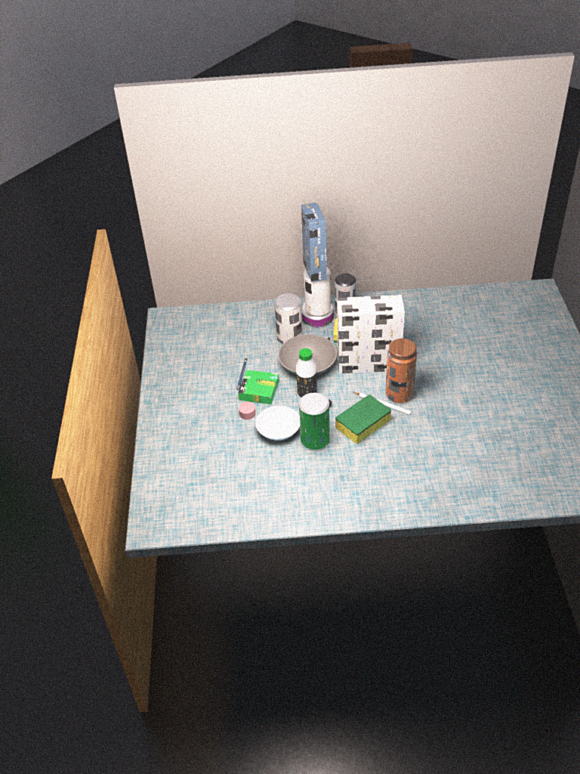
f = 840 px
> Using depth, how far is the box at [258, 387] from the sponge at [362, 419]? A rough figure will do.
1 foot
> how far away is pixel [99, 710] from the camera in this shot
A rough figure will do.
7 feet
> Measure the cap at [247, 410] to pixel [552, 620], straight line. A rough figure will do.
4 feet
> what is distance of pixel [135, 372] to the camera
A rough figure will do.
8 feet
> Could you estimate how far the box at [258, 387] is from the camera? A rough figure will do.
7 feet
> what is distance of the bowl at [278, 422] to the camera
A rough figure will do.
6 feet
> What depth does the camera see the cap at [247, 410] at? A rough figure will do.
6 feet
